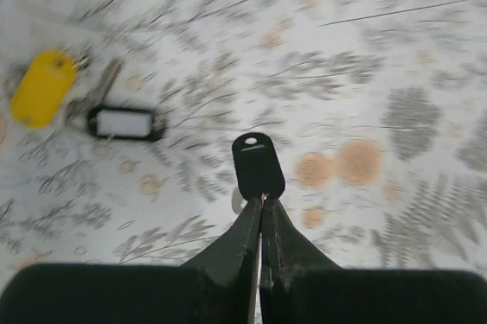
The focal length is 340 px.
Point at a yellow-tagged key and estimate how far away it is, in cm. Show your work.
Position in the image: (50, 77)
Endpoints: (23, 124), (63, 53)
Span in the image = sqrt((63 - 23)^2 + (124 - 53)^2) = 81 px
Actual span ≈ 4.8 cm
Depth = focal length * actual span / span in the image = 340 * 4.8 / 81 = 20.1 cm
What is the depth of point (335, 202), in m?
0.27
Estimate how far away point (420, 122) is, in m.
0.28
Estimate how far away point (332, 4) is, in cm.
24.5
